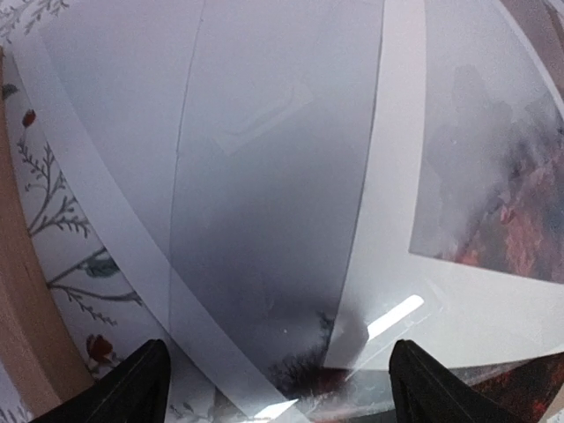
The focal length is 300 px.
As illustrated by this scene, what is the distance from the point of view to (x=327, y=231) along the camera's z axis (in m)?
0.109

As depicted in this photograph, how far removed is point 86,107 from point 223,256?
0.078 meters

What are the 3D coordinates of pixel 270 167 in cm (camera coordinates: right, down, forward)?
(-0.3, -1.4, 10.7)

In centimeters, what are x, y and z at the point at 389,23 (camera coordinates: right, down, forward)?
(5.5, -9.2, 12.4)

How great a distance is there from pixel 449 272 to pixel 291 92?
0.103m

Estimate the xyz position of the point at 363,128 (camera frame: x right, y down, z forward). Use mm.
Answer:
(34, -32, 115)

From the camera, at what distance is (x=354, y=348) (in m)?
0.107

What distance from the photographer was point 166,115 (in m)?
0.102

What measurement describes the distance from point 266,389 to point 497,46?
234 millimetres

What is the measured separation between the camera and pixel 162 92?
10.2 cm

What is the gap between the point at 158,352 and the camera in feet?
0.281

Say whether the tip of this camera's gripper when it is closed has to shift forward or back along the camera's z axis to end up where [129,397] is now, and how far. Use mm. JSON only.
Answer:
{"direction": "back", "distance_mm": 29}

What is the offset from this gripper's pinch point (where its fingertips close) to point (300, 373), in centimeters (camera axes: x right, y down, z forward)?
(0.8, 1.1, 0.9)

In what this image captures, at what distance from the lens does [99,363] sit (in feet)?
0.294

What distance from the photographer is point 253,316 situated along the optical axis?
10.2 centimetres

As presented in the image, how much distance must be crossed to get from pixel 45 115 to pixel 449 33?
8.09 inches

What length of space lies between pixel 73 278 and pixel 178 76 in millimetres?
86

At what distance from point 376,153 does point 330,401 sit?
103mm

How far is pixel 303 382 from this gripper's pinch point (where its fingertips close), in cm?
2.1

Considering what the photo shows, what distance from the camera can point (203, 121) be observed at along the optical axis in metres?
0.104

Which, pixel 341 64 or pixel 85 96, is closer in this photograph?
pixel 85 96

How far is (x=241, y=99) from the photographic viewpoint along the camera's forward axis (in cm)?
10.7

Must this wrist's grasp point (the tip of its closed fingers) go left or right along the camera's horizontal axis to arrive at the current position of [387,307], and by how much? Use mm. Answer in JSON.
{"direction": "right", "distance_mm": 43}
